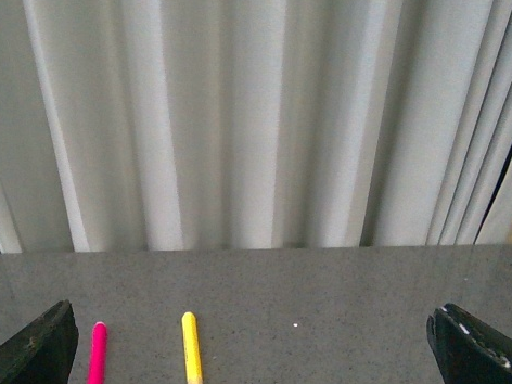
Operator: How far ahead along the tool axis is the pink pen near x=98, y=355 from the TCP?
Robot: 248 millimeters forward.
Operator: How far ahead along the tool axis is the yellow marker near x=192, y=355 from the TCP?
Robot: 249 millimeters forward.
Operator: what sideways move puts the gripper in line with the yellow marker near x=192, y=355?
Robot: Close to 29 millimeters left.
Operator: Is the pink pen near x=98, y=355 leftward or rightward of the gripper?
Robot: Left, as far as I can tell.
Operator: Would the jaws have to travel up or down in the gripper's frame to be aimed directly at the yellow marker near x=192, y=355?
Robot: Go down.
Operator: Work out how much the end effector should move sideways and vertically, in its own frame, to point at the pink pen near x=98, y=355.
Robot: Move 129 millimeters left and 286 millimeters down.
